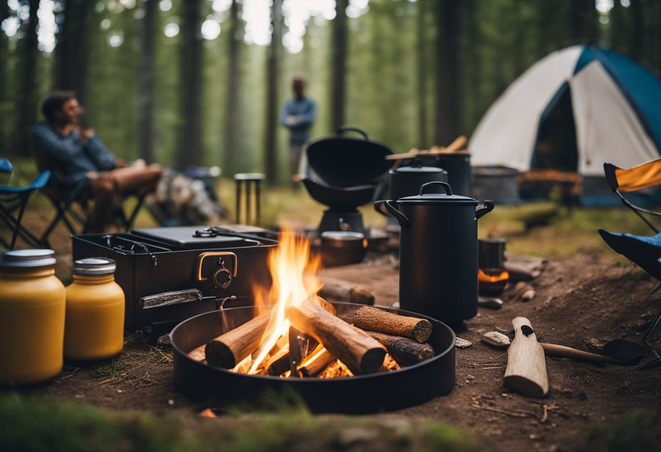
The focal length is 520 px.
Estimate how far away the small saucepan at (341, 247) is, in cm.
346.7
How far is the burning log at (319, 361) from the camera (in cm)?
206.1
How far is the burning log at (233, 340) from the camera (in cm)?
202.1
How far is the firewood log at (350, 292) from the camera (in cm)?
338.5
